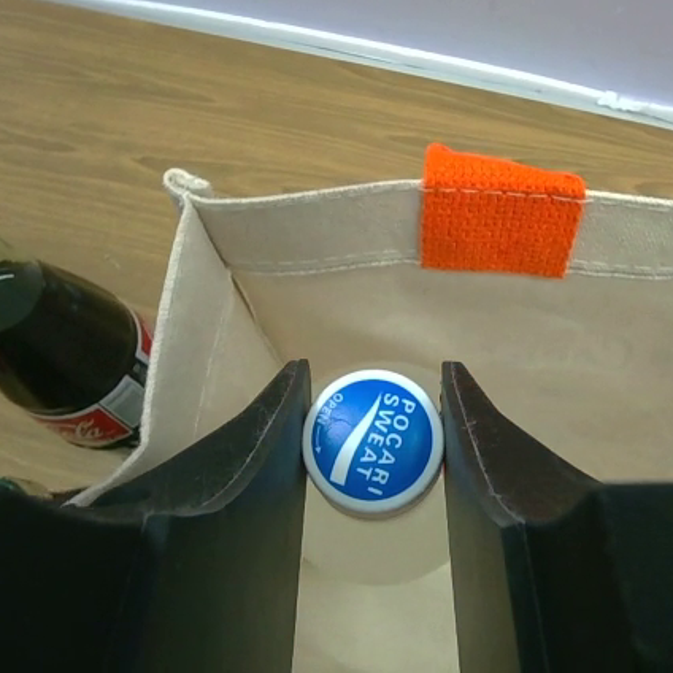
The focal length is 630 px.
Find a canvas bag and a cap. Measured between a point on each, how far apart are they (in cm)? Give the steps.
Canvas bag: pixel (664, 340), depth ~ 19.8 cm
Cap: pixel (372, 430), depth ~ 12.6 cm
Offset across the image ~ 9.0 cm
Depth offset = 19.8 - 12.6 = 7.2 cm
Total distance = sqrt(offset across the image**2 + depth offset**2) = sqrt(9.0**2 + 7.2**2) = 11.5 cm
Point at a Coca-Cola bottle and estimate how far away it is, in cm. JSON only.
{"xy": [57, 343], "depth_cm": 21.7}
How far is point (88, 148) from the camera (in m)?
0.49
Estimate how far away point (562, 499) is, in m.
0.07
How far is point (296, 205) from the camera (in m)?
0.15
